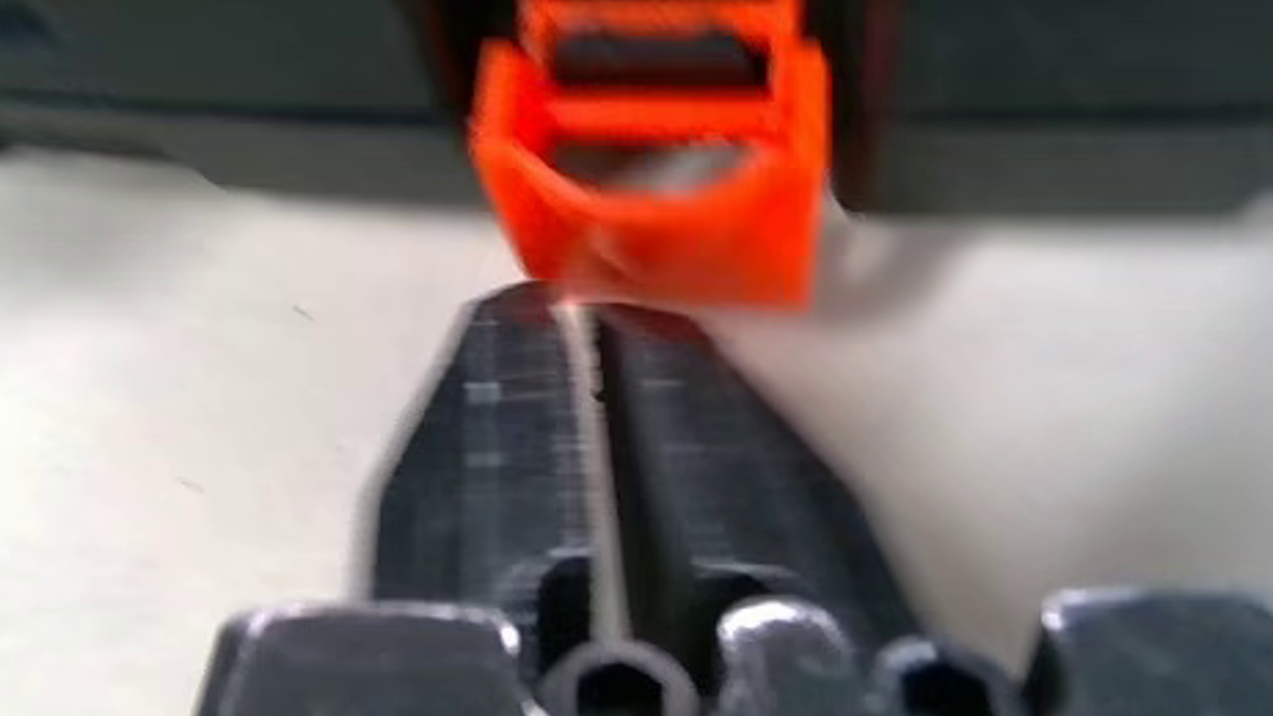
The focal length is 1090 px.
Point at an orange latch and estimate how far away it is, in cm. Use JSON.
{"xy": [723, 243], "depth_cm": 8.8}
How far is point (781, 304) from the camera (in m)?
0.108
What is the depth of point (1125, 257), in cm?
10.8
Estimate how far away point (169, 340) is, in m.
0.126
